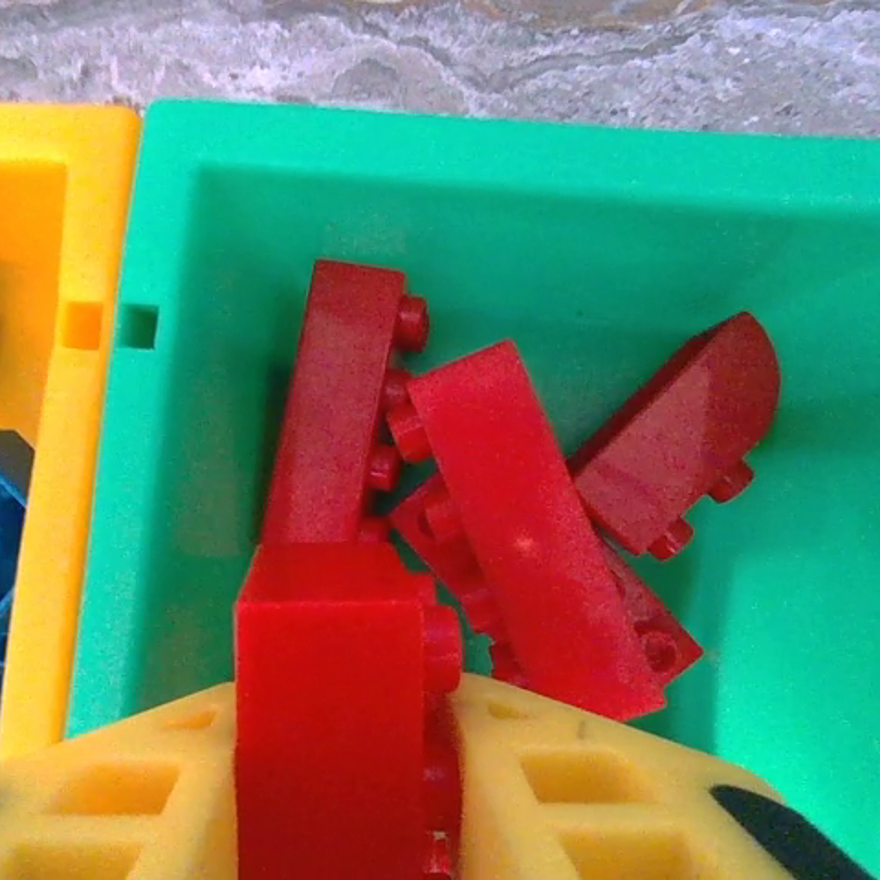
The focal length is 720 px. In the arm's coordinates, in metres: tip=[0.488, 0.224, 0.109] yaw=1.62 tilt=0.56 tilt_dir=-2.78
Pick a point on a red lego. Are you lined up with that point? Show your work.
Red lego: pixel (338, 660)
Spot straight below the gripper: (351, 711)
Offset right in the image: about 0.003 m
Offset up in the image: about 0.011 m
Image right, in the arm's axes = (cos(yaw), sin(yaw)) = (cos(1.62), sin(1.62)) = (-0.049, 0.999)
Image up, in the arm's axes = (-sin(yaw), cos(yaw)) = (-0.999, -0.049)
Move = offset right * image right + offset up * image up = 0.003 * (-0.049, 0.999) + 0.011 * (-0.999, -0.049) = (-0.011, 0.002) m
Target = tip + move = (0.488, 0.224) + (-0.011, 0.002) = (0.477, 0.226) m
Distance to move = sqrt((-0.011)^2 + 0.002^2) = 0.011 m
Lined up (within 0.02 m)? 0.011 < 0.02, so yes
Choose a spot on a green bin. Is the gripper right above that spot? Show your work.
Green bin: pixel (525, 165)
Spot straight below the gripper: (351, 711)
Offset right in the image: about 0.026 m
Offset up in the image: about 0.072 m
Image right, in the arm's axes = (cos(yaw), sin(yaw)) = (cos(1.62), sin(1.62)) = (-0.049, 0.999)
Image up, in the arm's axes = (-sin(yaw), cos(yaw)) = (-0.999, -0.049)
Move = offset right * image right + offset up * image up = 0.026 * (-0.049, 0.999) + 0.072 * (-0.999, -0.049) = (-0.073, 0.022) m
Target = tip + move = (0.488, 0.224) + (-0.073, 0.022) = (0.415, 0.246) m
Distance to move = sqrt((-0.073)^2 + 0.022^2) = 0.076 m
Lined up (within 0.02 m)? 0.076 >= 0.02, so no
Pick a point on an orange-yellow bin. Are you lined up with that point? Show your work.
Orange-yellow bin: pixel (98, 220)
Spot straight below the gripper: (351, 711)
Offset right in the image: about -0.038 m
Offset up in the image: about 0.070 m
Image right, in the arm's axes = (cos(yaw), sin(yaw)) = (cos(1.62), sin(1.62)) = (-0.049, 0.999)
Image up, in the arm's axes = (-sin(yaw), cos(yaw)) = (-0.999, -0.049)
Move = offset right * image right + offset up * image up = -0.038 * (-0.049, 0.999) + 0.070 * (-0.999, -0.049) = (-0.068, -0.041) m
Target = tip + move = (0.488, 0.224) + (-0.068, -0.041) = (0.420, 0.183) m
Distance to move = sqrt((-0.068)^2 + (-0.041)^2) = 0.079 m
Lined up (within 0.02 m)? 0.079 >= 0.02, so no
